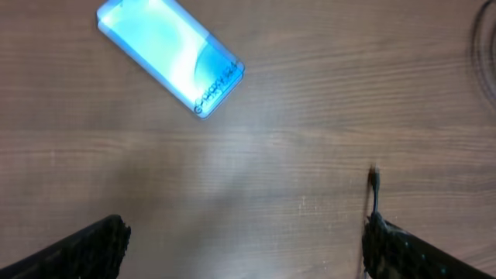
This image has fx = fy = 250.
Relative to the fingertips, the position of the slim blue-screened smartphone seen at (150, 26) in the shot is higher.
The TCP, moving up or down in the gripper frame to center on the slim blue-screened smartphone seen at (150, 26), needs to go 6.3 centimeters up.
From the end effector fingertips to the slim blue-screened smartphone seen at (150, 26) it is 25.5 centimeters.
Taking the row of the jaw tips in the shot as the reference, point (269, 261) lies below it.
